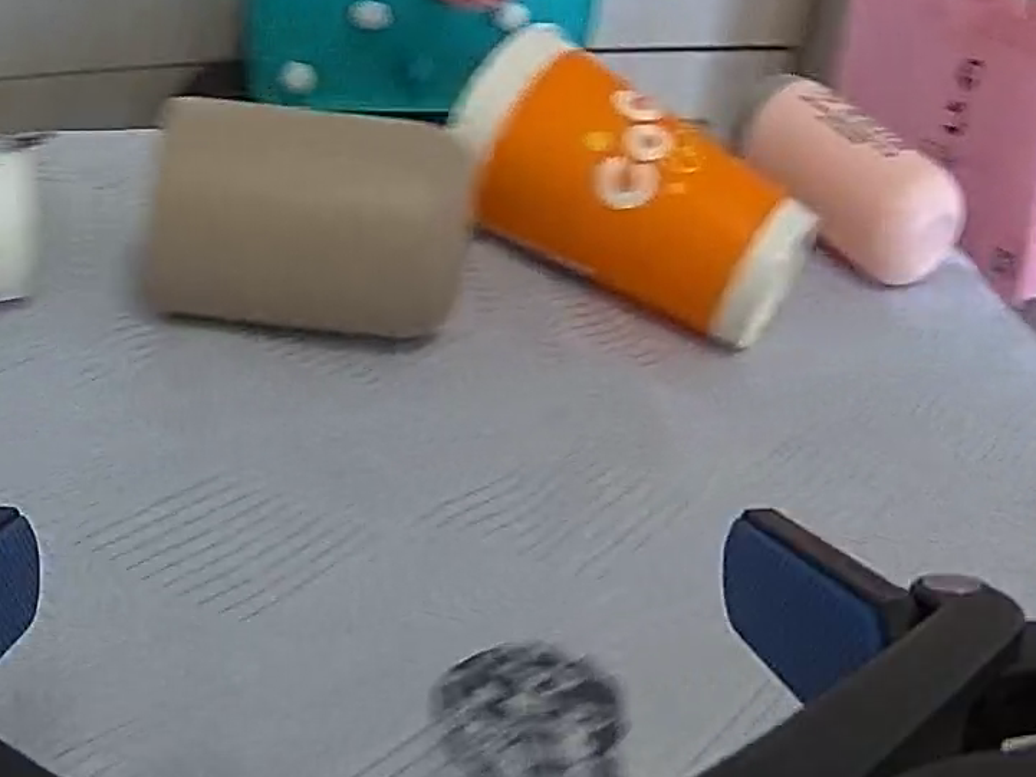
From the image, estimate how long the orange cup really is. [millimeters] Answer in JSON.
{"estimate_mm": 145}
Camera-to-orange cup range? [millimeters] Answer in JSON.
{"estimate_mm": 394}
Does the orange cup measure wider than 48 mm across? Answer in JSON.
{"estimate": true}
